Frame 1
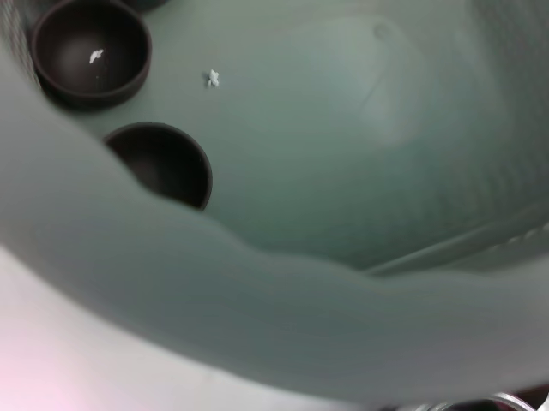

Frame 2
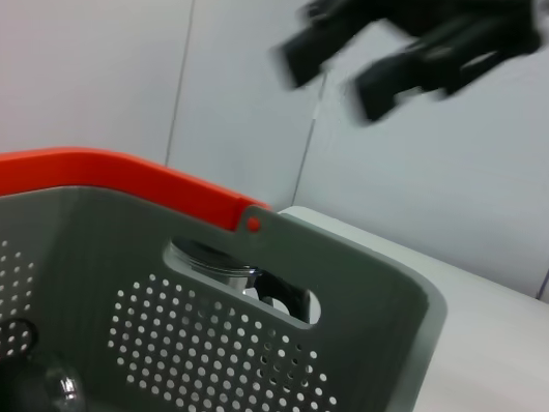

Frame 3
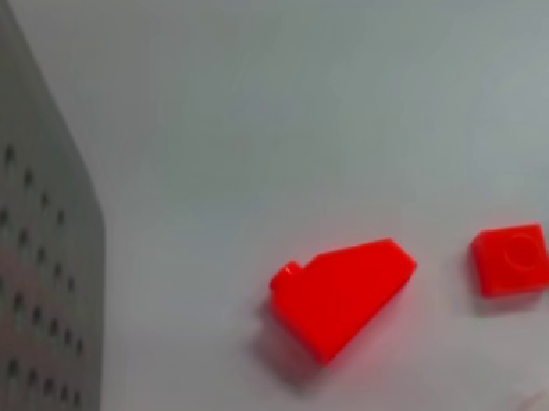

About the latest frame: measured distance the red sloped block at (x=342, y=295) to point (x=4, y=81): 10.0 centimetres
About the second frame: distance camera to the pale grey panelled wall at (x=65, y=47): 46.2 centimetres
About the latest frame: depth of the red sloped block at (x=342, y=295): 20.2 centimetres
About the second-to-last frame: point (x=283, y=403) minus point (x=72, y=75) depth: -7.7 centimetres
